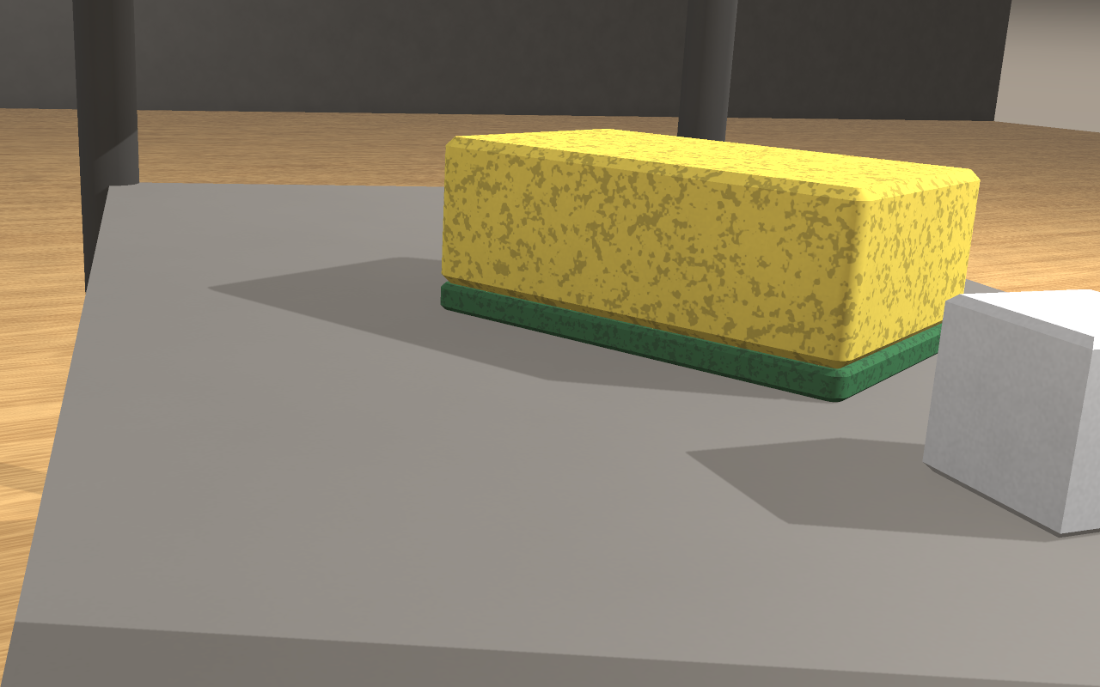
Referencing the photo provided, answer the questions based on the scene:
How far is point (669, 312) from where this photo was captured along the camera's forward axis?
0.755ft

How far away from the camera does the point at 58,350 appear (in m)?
0.948

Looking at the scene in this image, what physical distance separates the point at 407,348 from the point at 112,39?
0.796ft

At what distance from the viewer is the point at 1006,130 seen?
14.990 ft

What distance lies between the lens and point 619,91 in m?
4.110

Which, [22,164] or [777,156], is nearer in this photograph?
[777,156]

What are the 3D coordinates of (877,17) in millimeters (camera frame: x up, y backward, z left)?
(1288, -4695, -1294)

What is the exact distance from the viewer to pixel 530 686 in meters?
0.115

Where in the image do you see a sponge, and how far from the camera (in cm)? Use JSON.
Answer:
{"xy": [709, 252], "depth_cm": 22.2}

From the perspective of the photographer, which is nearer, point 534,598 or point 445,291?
point 534,598

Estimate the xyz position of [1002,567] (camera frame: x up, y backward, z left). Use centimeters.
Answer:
(-2.8, -14.9, -5.7)

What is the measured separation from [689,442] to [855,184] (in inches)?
2.31

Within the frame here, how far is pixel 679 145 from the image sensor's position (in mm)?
268

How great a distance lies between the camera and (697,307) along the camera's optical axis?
8.90 inches

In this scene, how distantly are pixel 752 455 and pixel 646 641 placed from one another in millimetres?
64

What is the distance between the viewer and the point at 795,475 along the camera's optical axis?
0.579 ft

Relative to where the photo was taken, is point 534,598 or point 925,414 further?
point 925,414

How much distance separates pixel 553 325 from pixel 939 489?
96mm
